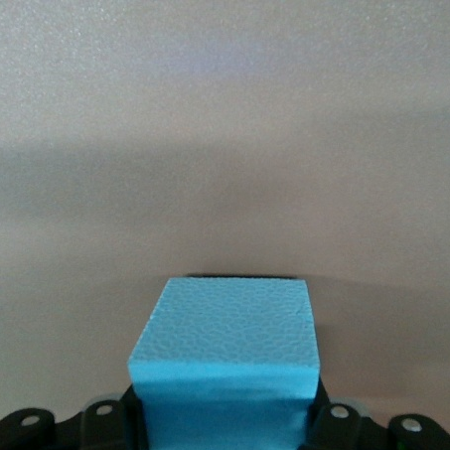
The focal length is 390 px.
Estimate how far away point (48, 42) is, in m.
0.14
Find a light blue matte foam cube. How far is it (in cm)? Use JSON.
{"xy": [224, 365], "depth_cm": 11.2}
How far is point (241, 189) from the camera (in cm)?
15.7
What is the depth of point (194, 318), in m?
0.13
